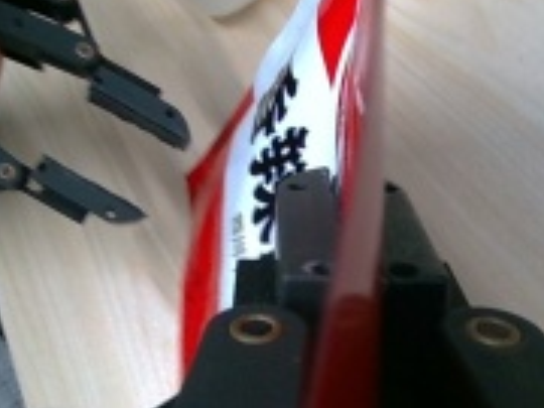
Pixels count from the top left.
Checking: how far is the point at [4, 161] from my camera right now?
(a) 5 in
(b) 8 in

b

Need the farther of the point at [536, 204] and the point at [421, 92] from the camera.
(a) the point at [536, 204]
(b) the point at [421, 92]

b

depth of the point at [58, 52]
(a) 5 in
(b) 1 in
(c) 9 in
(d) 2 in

c

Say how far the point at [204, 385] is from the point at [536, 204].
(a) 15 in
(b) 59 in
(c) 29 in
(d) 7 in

d

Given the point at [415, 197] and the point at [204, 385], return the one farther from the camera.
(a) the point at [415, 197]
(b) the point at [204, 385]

a

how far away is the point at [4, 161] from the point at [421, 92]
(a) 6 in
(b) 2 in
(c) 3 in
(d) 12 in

a

